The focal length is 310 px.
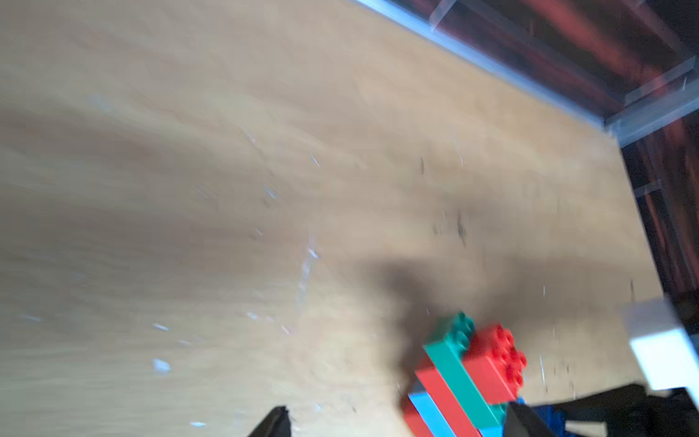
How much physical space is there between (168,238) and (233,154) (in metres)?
0.076

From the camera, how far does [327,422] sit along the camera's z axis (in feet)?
0.718

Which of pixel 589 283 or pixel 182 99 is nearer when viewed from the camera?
pixel 182 99

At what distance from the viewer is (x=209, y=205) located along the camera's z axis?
24.1 cm

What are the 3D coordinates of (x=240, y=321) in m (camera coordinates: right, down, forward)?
(-0.073, 0.067, 0.221)

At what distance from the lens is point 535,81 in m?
0.529

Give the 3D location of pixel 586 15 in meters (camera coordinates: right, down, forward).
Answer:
(0.342, -0.274, 0.429)

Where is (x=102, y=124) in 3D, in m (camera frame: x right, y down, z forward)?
(-0.158, -0.056, 0.234)

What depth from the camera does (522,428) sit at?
76mm

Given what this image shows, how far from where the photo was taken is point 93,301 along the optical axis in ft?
0.648

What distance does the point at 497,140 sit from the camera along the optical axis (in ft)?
1.415

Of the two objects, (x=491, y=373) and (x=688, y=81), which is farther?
(x=688, y=81)

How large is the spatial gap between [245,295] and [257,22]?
23.9 centimetres

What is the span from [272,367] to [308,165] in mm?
155

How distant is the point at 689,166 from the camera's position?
1.710 ft

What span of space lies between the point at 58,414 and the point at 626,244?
737mm

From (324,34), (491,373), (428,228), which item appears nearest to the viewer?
(491,373)

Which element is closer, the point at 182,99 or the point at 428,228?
the point at 182,99

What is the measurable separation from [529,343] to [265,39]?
402mm

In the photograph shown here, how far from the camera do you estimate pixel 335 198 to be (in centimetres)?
28.5

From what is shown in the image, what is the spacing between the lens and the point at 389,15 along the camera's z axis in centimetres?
41.6

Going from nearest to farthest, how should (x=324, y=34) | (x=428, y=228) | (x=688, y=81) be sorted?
(x=428, y=228)
(x=324, y=34)
(x=688, y=81)

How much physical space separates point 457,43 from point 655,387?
1.519 ft
